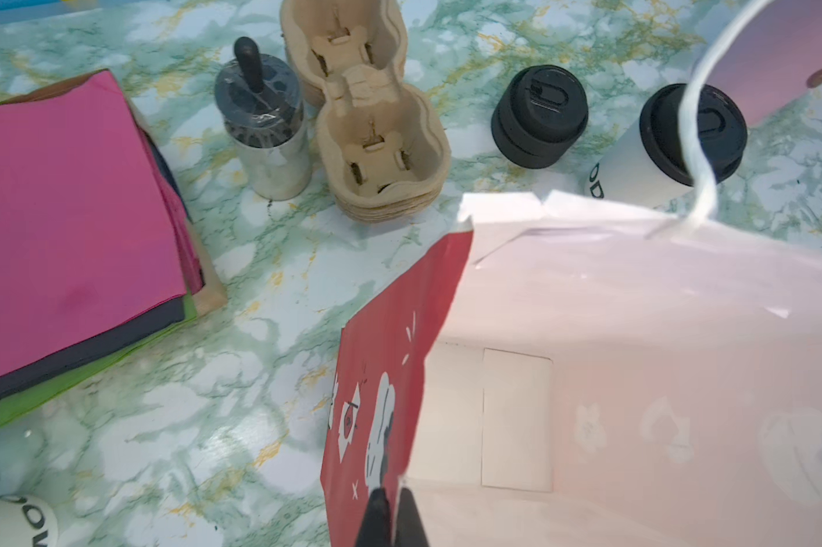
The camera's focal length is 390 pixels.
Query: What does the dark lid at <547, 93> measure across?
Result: About 7.5cm.
